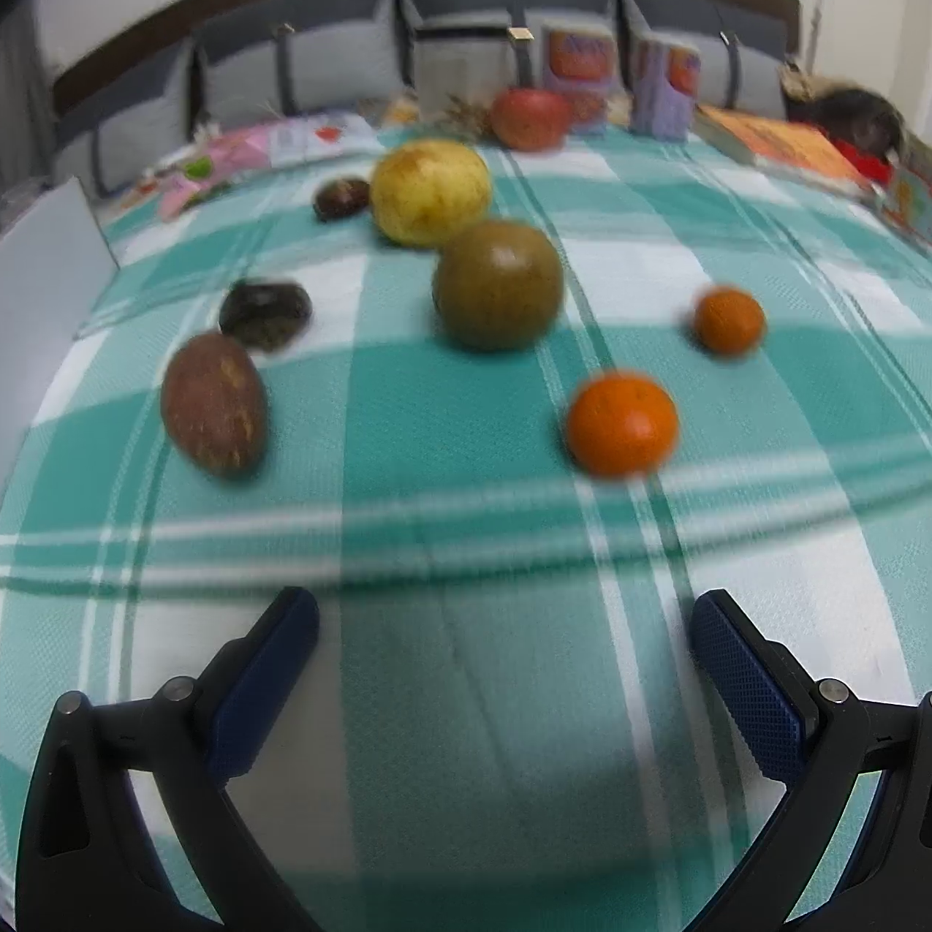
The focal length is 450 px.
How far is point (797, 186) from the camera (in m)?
0.315
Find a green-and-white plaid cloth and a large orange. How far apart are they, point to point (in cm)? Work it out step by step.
Green-and-white plaid cloth: at (434, 450), depth ≈ 13.8 cm
Large orange: at (622, 422), depth ≈ 11.8 cm
Offset across the image ≈ 5.3 cm
Depth offset = 13.8 - 11.8 = 2.0 cm
Distance = √(offset across the image² + depth offset²) = √(5.3² + 2.0²) = 5.7 cm
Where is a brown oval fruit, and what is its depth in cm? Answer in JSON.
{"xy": [213, 404], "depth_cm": 11.2}
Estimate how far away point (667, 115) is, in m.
0.322
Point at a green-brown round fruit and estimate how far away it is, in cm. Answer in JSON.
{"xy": [498, 283], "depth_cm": 13.5}
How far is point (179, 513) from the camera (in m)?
0.126
